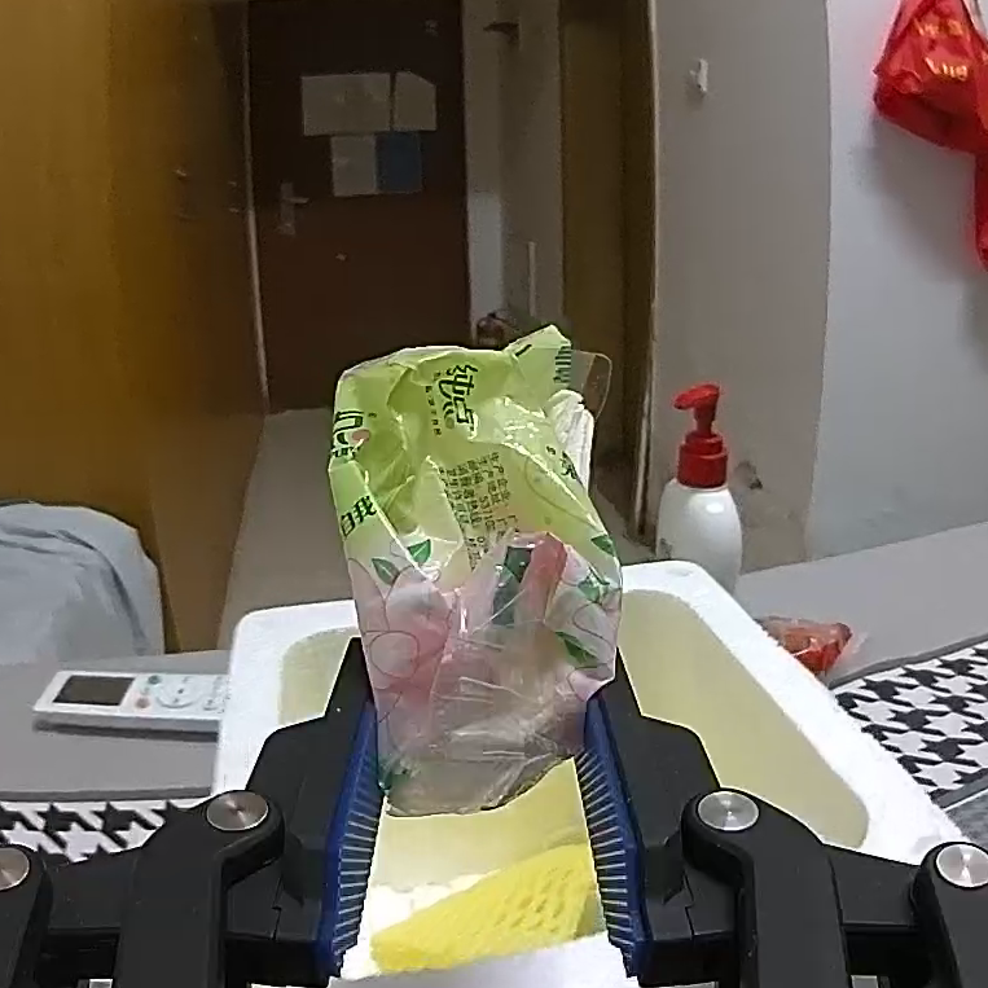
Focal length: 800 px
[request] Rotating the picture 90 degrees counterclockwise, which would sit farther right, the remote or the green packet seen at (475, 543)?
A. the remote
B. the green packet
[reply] A
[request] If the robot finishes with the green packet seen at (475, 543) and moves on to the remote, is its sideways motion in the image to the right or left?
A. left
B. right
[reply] A
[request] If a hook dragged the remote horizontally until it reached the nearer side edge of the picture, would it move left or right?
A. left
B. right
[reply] A
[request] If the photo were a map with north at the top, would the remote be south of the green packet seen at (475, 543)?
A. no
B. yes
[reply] B
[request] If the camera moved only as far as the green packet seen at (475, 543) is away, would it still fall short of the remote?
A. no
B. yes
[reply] B
